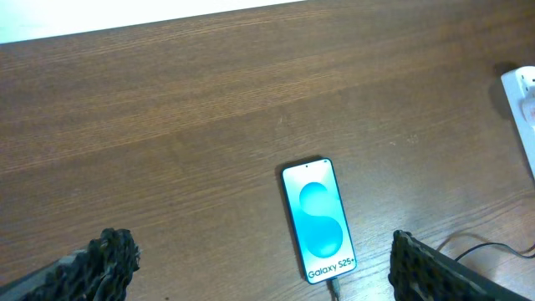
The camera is 358 mm above the table.
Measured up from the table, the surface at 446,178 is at 0 mm.
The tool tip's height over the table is 262 mm.
